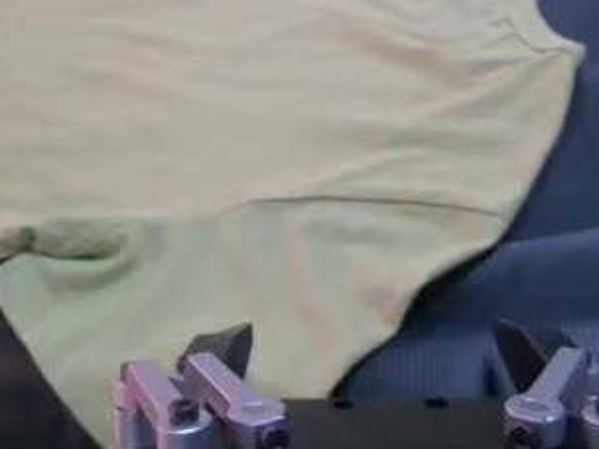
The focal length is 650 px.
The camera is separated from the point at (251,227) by 31 centimeters.
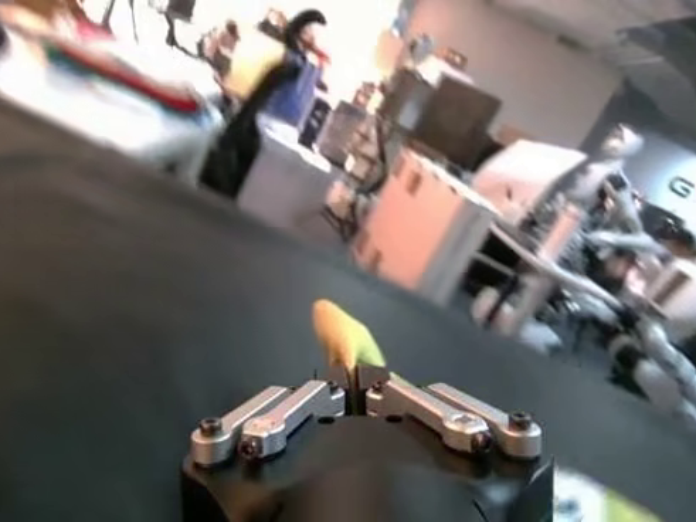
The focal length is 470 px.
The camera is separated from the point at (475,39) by 714 centimeters.
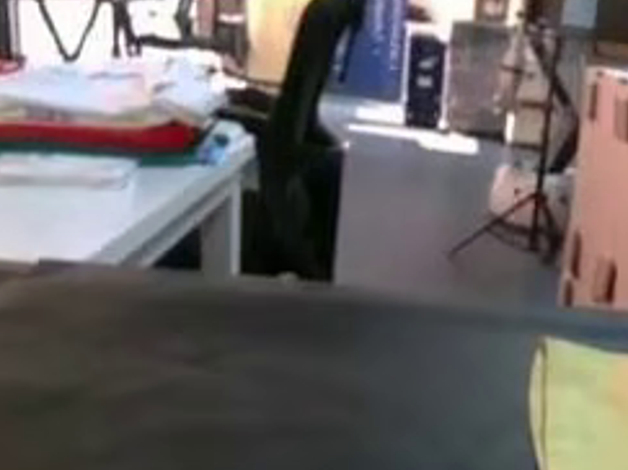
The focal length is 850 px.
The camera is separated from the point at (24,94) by 92 centimeters.
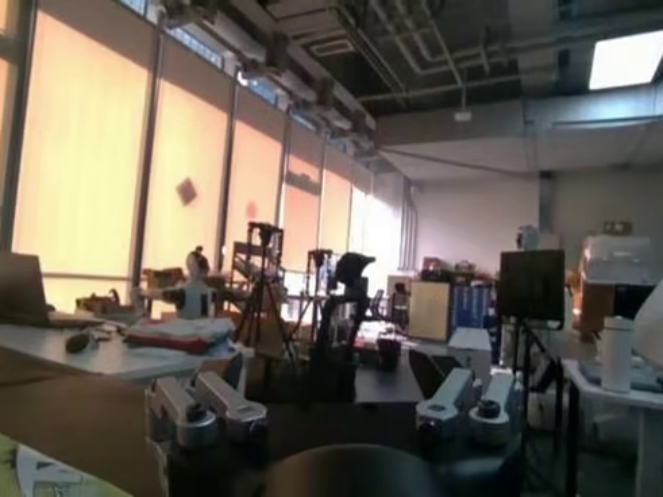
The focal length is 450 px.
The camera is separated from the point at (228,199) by 563 centimeters.
